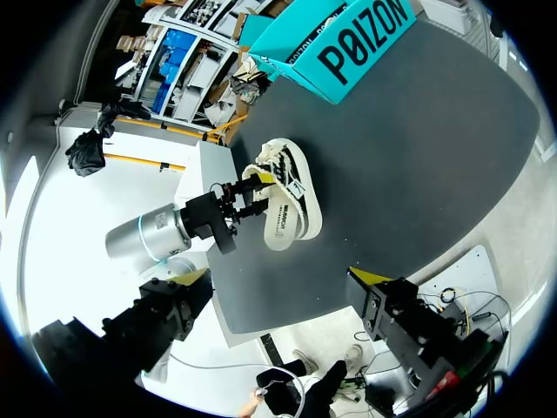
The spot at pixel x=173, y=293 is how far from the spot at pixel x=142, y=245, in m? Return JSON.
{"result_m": 0.28}
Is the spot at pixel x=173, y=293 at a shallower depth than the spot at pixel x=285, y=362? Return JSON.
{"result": true}
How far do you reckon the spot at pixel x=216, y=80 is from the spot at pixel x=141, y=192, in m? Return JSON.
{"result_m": 1.88}
